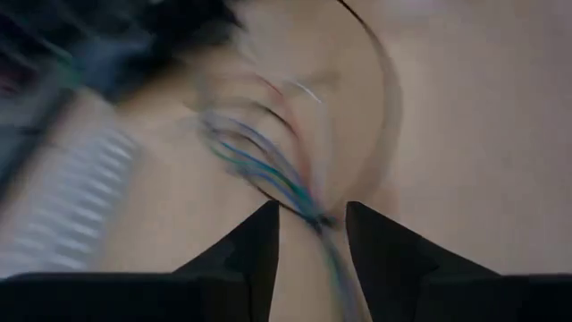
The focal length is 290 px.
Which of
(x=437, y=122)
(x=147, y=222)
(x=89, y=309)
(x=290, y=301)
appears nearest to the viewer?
(x=89, y=309)

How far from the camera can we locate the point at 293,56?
315 millimetres

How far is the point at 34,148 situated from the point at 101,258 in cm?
26.9

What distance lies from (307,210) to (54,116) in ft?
1.456

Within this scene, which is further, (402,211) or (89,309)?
(402,211)

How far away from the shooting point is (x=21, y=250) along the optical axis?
0.981 feet

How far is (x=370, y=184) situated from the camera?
20.6 cm

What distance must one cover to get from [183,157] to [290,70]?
0.142 m

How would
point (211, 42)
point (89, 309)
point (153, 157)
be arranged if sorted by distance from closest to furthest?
point (89, 309) < point (153, 157) < point (211, 42)

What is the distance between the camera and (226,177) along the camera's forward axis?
0.256 meters

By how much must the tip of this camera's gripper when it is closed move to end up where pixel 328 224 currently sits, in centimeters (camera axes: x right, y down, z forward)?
(1.8, 2.4, 9.2)

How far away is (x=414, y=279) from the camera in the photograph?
0.062m

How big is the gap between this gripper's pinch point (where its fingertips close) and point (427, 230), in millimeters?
103

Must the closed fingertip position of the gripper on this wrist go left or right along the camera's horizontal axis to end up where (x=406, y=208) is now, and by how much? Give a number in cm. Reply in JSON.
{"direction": "right", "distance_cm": 6.7}

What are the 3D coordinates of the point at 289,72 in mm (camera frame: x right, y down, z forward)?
(1, -95, 304)

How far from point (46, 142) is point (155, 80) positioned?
18.4 centimetres

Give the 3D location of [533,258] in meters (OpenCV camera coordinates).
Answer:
(0.130, 0.051, 0.151)

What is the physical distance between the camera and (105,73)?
1.234ft

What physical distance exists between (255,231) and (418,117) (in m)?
0.188

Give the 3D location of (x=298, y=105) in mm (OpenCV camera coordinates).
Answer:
(9, -54, 273)

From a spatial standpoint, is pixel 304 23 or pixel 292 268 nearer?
pixel 292 268

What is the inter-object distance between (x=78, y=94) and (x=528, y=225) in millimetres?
576

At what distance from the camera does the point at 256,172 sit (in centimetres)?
24.7

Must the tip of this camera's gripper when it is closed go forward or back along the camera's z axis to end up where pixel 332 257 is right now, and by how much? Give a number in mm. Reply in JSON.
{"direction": "forward", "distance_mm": 79}

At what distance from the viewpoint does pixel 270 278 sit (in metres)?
0.085

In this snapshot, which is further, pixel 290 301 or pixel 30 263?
pixel 30 263

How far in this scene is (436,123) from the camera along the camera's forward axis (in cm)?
21.3
